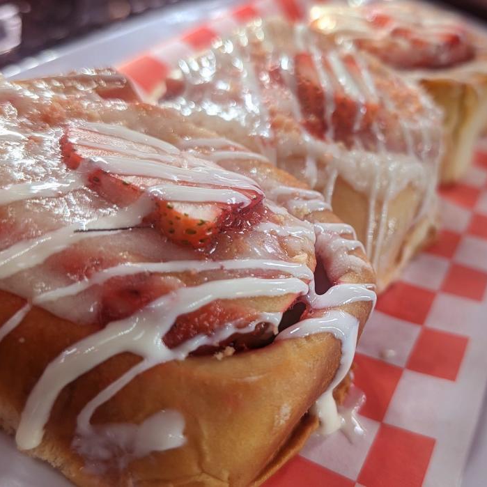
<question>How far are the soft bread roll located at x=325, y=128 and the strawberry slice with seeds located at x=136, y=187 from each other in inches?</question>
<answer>approximately 2.8in</answer>
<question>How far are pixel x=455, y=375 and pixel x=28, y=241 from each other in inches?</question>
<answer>approximately 4.0in</answer>
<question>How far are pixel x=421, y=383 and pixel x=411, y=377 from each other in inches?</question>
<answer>approximately 0.1in</answer>
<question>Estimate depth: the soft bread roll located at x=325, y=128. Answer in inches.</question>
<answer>approximately 8.1in</answer>
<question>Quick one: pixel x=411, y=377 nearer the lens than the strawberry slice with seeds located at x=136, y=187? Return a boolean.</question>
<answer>false</answer>
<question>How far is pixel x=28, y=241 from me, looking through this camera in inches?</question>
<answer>approximately 5.5in</answer>
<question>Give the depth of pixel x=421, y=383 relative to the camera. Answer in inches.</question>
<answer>approximately 7.2in</answer>
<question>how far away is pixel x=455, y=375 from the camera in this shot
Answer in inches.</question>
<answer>approximately 7.4in</answer>
